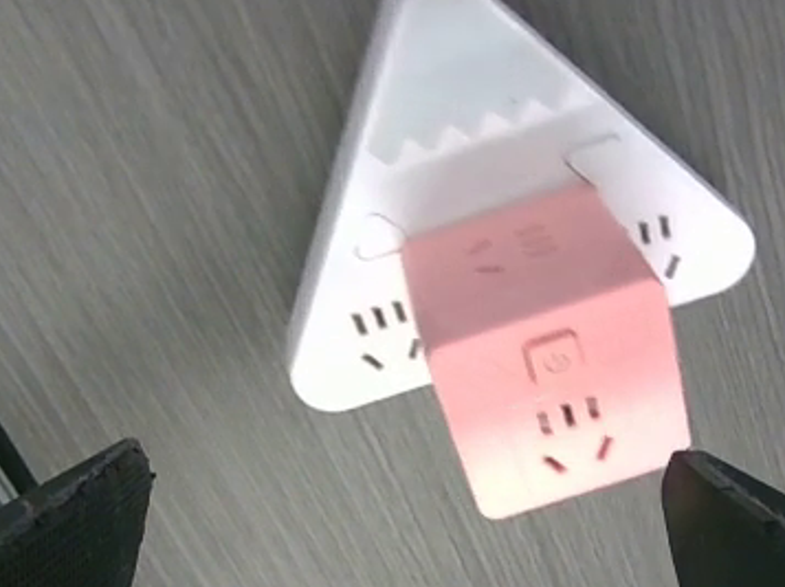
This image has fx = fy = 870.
1. How far ahead, along the approach direction, is the white triangular plate located at (388, 137) from the gripper fingers? Tell me briefly.
The white triangular plate located at (388, 137): 11.4 cm.
2. The pink cube located at (542, 357), left or right of the fingertips, and how much? Tell me briefly.
2.9 cm to the right, approximately.
3. If the end effector travels 7 cm straight along where it's pointed, does it stop short of the pink cube located at (542, 357)? Yes or no?
No.
4. The white triangular plate located at (388, 137), left or right of the fingertips, and how much? Tell me briefly.
0.8 cm to the left, roughly.
